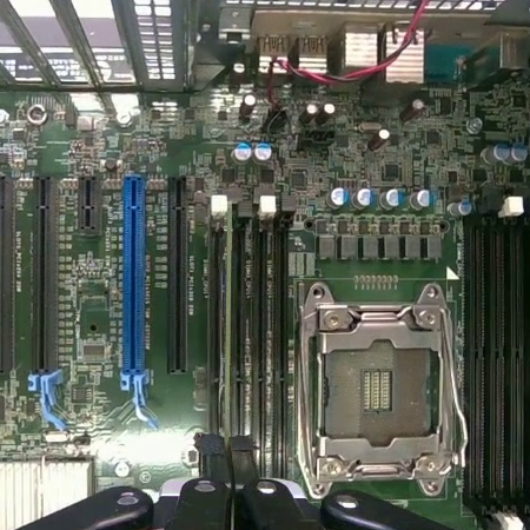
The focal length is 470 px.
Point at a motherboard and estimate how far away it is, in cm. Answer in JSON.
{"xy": [165, 271], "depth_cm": 22.2}
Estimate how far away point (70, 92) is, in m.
0.221
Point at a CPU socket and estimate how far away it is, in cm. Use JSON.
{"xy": [377, 402], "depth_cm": 22.3}
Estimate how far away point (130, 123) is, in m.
0.222
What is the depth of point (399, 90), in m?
0.206
